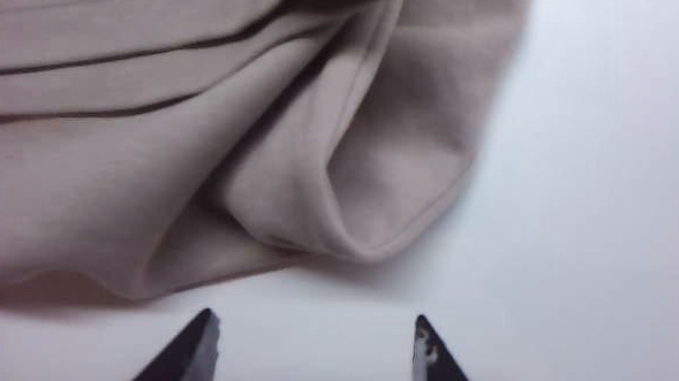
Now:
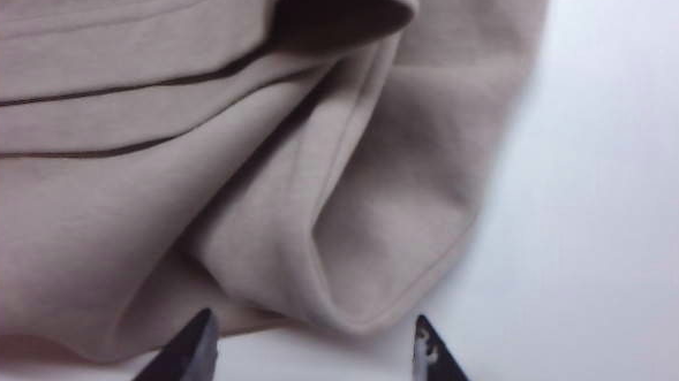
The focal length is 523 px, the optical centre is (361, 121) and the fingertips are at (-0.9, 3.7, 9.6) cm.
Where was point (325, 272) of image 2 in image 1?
[338, 202]
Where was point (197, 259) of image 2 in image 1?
[221, 205]
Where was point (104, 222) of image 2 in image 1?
[132, 172]
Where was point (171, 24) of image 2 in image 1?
out of view
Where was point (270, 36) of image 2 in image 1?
out of view
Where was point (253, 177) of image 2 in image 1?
[271, 127]
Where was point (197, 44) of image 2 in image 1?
[218, 9]
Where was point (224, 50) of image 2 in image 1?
[243, 13]
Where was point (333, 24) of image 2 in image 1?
out of view
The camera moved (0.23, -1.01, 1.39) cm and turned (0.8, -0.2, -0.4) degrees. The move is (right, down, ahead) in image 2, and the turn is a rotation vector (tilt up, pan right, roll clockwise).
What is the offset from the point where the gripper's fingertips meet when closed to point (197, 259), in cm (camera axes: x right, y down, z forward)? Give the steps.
In image 1: (221, 205)
Lens distortion: small
Corrected for the turn = (221, 205) rotated by (-0.8, 0.2, 0.4) degrees = (222, 211)
Disparity in y = 211 − 259 = -48 px
Pixels from centre = 211 − 121 = 90 px
Depth = (focal length × move down − pixels from centre × move ahead) ÷ disparity = (523 × (-1.01) − 90 × 1.39) ÷ (-48) = (-528.23 − 125.1) ÷ (-48) = -653.33 ÷ (-48) = 13.6 cm
Right of the camera = (x − centre x) × depth ÷ focal length = (197 − 361) × 13.6 ÷ 523 = -4.3 cm
Down from the camera = (y − centre y) × depth ÷ focal length = (259 − 121) × 13.6 ÷ 523 = 3.6 cm
From the fingertips = (right, down, depth) − fingertips = (-4.3, 3.6, 13.6) − (-0.9, 3.7, 9.6) = (-3.4, -0.1, 4.0) cm
Between the fingers? no
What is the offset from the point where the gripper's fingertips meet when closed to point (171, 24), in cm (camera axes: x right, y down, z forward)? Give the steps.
In image 1: out of view, so can't triangulate
Estimated depth ≈ 14.4 cm
Right of the camera = (x − centre x) × depth ÷ focal length = (171 − 361) × 14.4 ÷ 523 = -5.2 cm
Down from the camera = (y − centre y) × depth ÷ focal length = (24 − 121) × 14.4 ÷ 523 = -2.7 cm
From the fingertips = (right, down, depth) − fingertips = (-5.2, -2.7, 14.4) − (-0.9, 3.7, 9.6) = (-4.3, -6.4, 4.8) cm
Between the fingers? no
